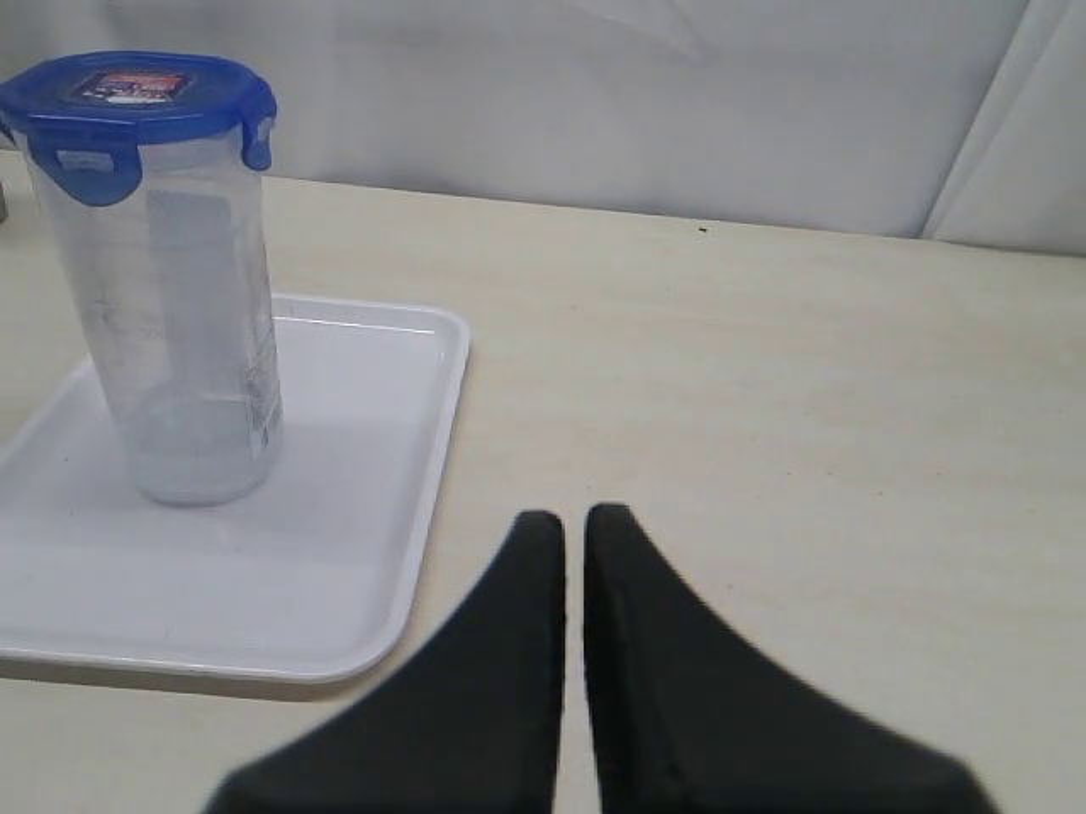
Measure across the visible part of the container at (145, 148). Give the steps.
Physical size ≈ 18.7 cm
Edges: (137, 52), (144, 491)
Size in the image = √((144 − 137)² + (491 − 52)²) = 439 px
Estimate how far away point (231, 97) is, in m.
0.303
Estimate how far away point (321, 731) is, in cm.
6.3
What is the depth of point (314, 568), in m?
0.359
